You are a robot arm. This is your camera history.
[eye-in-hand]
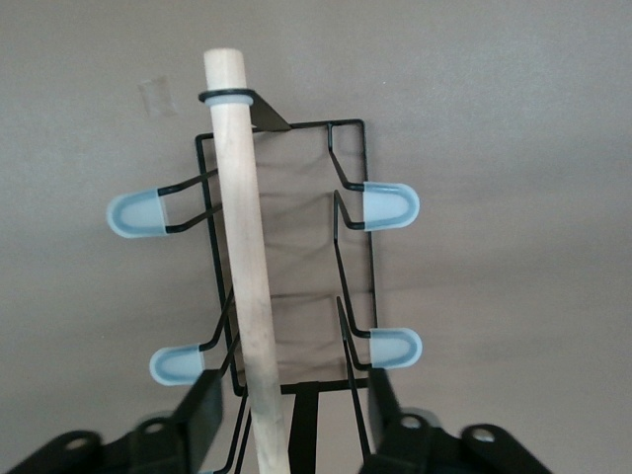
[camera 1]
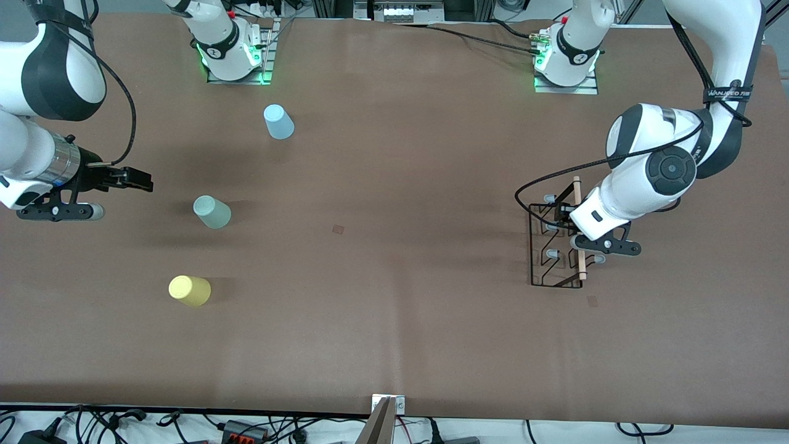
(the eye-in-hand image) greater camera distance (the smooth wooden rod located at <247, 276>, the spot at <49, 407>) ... the spot at <49, 407>
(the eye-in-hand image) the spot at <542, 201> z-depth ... 309 mm
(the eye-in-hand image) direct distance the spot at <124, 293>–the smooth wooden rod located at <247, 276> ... 238 mm
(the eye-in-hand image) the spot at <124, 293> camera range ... 330 mm
